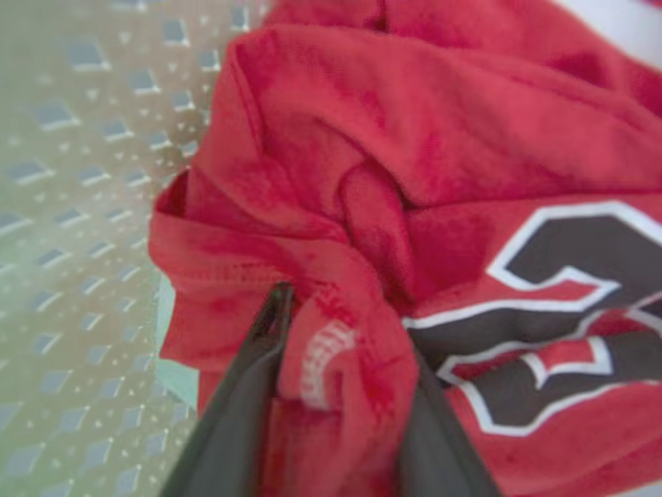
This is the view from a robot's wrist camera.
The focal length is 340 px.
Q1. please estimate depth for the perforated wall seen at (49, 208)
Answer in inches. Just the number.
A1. 3.3

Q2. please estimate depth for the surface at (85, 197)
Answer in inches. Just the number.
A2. 3.6

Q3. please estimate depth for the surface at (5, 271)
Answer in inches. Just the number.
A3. 3.1

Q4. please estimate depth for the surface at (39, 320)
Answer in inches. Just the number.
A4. 3.6

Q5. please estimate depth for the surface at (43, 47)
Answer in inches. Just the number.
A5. 2.4

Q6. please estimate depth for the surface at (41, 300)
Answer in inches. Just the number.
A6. 3.6

